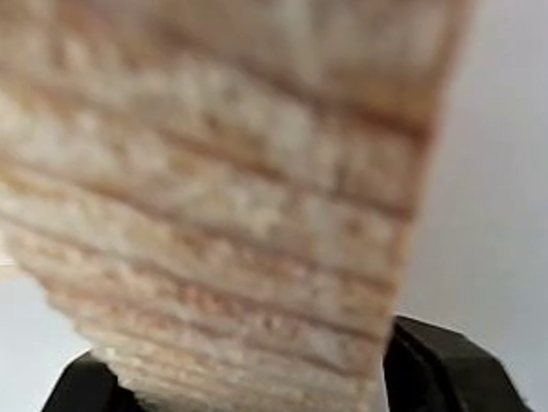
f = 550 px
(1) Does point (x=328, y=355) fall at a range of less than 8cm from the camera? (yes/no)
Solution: Yes.
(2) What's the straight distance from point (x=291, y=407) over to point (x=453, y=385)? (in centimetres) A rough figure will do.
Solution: Approximately 2cm.
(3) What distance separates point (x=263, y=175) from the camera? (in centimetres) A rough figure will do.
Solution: Approximately 5cm.
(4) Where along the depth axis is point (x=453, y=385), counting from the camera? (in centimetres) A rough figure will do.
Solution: Approximately 6cm.
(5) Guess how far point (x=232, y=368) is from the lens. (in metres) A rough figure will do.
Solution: Approximately 0.06m.
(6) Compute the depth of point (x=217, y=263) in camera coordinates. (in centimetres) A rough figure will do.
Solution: Approximately 5cm.
